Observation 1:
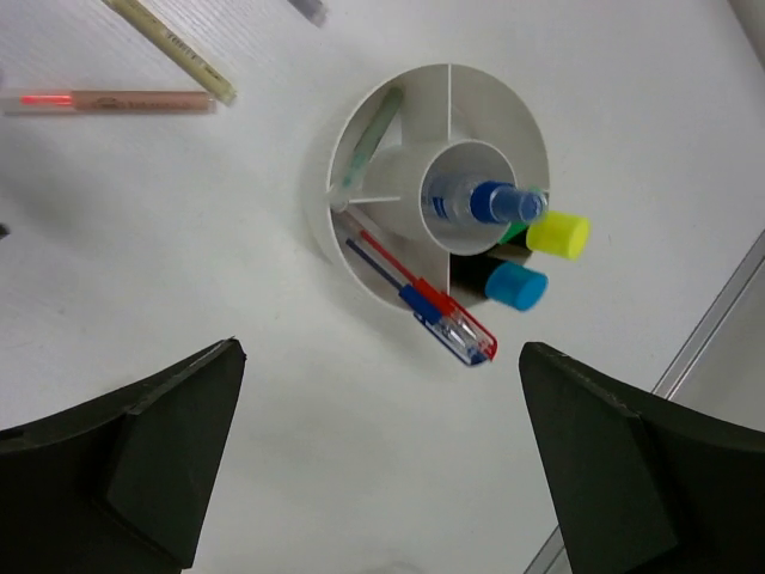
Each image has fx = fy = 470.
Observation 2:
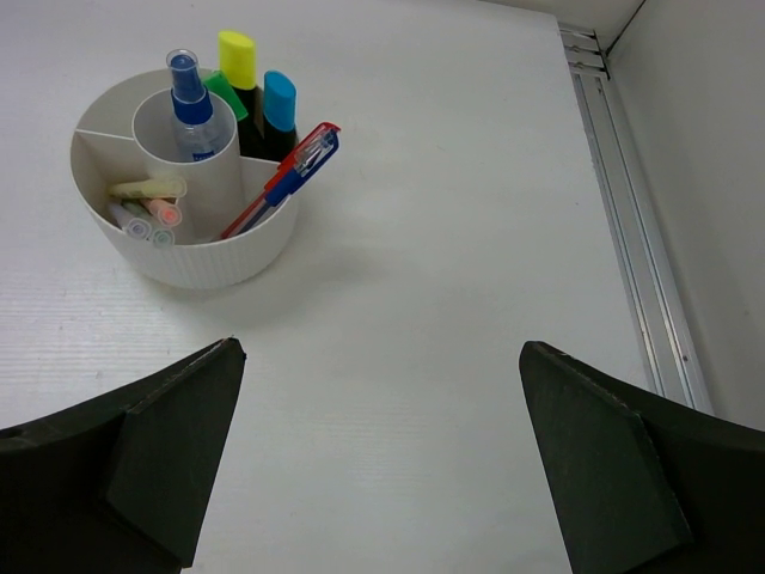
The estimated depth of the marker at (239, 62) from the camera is 31.5 centimetres.
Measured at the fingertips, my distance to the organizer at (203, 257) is 19.2 centimetres.
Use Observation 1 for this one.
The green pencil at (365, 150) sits 28.8 centimetres from the camera.
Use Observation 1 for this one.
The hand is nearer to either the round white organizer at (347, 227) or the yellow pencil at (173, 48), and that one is the round white organizer.
